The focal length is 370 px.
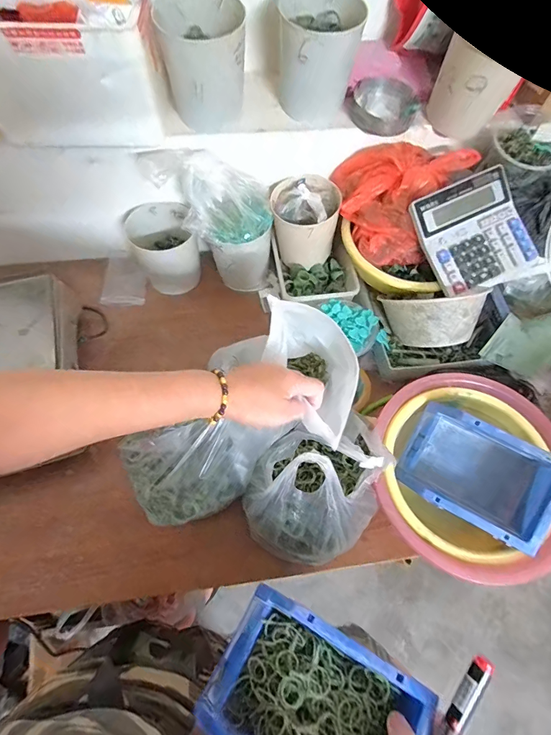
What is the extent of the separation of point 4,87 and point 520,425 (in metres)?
0.812

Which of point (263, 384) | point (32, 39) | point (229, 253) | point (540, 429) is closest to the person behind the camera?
point (263, 384)

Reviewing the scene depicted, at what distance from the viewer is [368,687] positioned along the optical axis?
0.317 m

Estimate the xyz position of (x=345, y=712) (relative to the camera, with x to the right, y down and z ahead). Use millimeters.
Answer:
(61, 301, 310)

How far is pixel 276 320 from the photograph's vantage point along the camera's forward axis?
45.8cm

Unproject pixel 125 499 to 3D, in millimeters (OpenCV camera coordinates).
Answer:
(-213, 190, 521)

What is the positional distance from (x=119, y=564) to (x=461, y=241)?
2.221ft

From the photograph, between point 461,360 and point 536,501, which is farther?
point 461,360

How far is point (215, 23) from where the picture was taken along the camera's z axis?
1.729 feet

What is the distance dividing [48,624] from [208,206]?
963 mm

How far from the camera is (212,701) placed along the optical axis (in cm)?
32.2

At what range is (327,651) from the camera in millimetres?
334

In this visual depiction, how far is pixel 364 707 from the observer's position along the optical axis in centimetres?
31.0

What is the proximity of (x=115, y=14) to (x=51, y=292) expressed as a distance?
343mm

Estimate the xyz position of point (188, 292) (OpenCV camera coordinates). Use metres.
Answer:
(-0.162, -0.139, 0.696)

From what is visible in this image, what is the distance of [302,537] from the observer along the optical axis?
433 mm

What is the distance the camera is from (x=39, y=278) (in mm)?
553

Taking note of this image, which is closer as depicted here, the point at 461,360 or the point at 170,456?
the point at 170,456

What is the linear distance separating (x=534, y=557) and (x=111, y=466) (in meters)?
0.574

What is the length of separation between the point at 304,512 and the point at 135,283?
522mm

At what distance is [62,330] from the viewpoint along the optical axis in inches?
21.40

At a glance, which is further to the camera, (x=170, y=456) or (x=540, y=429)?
(x=540, y=429)

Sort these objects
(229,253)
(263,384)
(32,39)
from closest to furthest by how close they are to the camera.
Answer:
(263,384) < (32,39) < (229,253)
